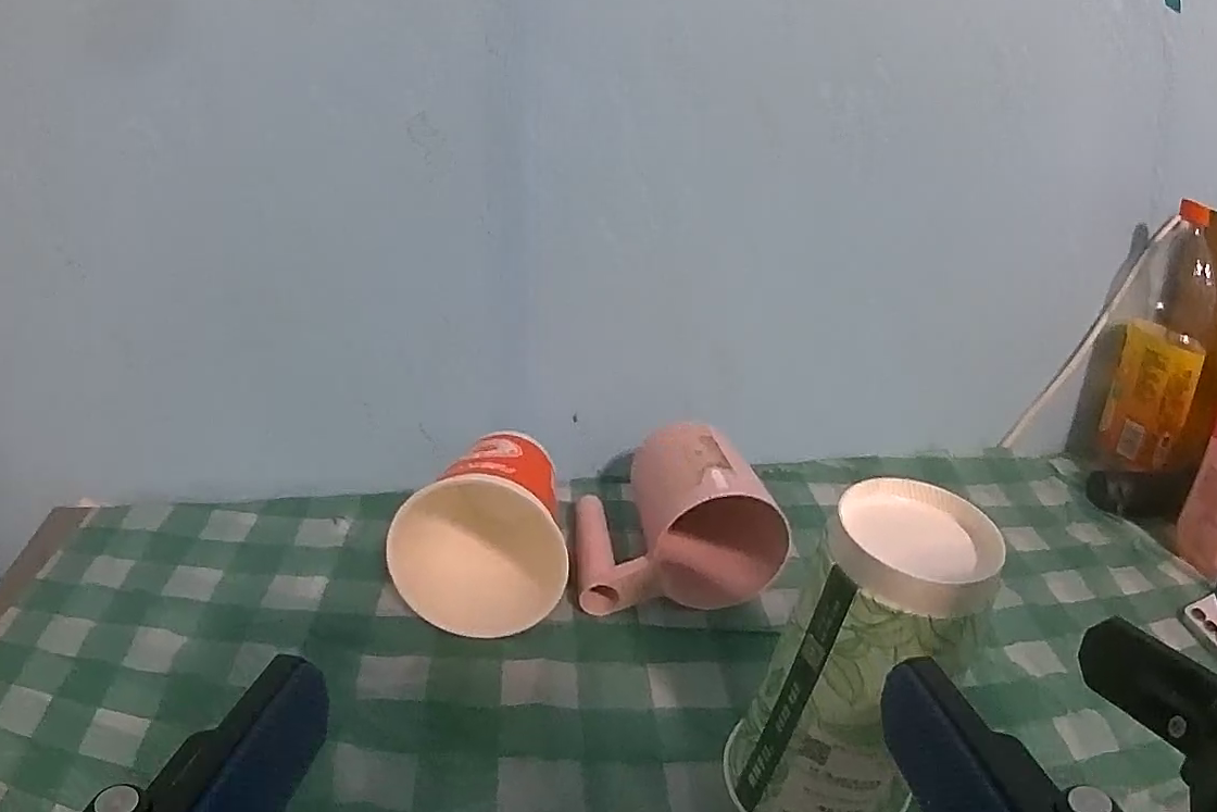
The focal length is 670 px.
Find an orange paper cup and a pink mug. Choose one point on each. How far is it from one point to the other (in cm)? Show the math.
Orange paper cup: at (475, 544), depth ≈ 35.9 cm
Pink mug: at (716, 534), depth ≈ 38.9 cm
Offset across the image ≈ 13.7 cm
Depth offset = 38.9 - 35.9 = 3.0 cm
Total distance = √(offset across the image² + depth offset²) = √(13.7² + 3.0²) = 14.0 cm
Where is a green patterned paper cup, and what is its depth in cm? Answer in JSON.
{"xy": [904, 567], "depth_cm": 18.1}
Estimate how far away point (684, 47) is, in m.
0.336
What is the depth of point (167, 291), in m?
0.353
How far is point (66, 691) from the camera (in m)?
0.255
